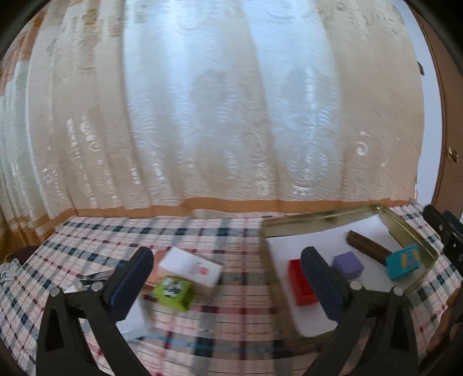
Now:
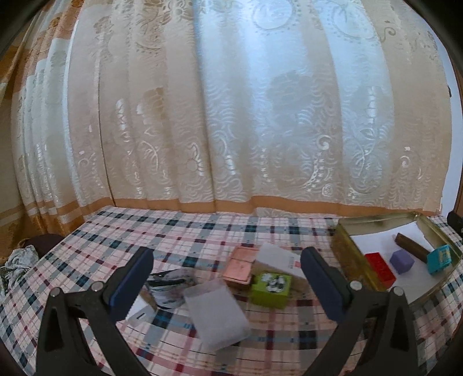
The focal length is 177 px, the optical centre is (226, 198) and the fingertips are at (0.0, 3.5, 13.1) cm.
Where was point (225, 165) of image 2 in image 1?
[152, 173]
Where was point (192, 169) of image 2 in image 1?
[127, 179]
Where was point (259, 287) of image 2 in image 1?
[157, 291]
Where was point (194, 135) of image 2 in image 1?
[124, 147]
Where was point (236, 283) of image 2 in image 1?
[148, 285]
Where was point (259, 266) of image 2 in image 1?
[162, 270]
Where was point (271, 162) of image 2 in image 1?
[199, 164]
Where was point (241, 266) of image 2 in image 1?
[155, 270]
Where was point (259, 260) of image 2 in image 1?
[162, 264]
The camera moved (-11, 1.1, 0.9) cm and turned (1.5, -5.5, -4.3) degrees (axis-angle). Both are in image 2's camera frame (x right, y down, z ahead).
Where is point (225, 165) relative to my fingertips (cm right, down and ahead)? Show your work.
Match in image 1: (152, 173)
Lens distortion: too large to triangulate
Estimated depth ≈ 34.1 cm
Right of the camera = (x - centre x) × depth / focal length = (225 - 226) × 34.1 / 177 = -0.2 cm
Down from the camera = (y - centre y) × depth / focal length = (165 - 198) × 34.1 / 177 = -6.4 cm
Offset = (right, down, depth) - fingertips = (-0.2, -6.4, 34.1) - (0.0, 3.5, 13.1) = (-0.2, -9.9, 21.0) cm
Is that point where the fingertips would close? no
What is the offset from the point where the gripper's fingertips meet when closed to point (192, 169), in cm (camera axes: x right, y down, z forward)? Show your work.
Match in image 1: (127, 179)
Lens distortion: too large to triangulate
Estimated depth ≈ 36.3 cm
Right of the camera = (x - centre x) × depth / focal length = (192 - 226) × 36.3 / 177 = -7.0 cm
Down from the camera = (y - centre y) × depth / focal length = (169 - 198) × 36.3 / 177 = -5.9 cm
Offset = (right, down, depth) - fingertips = (-7.0, -5.9, 36.3) - (0.0, 3.5, 13.1) = (-7.0, -9.4, 23.2) cm
Is that point where the fingertips would close? no
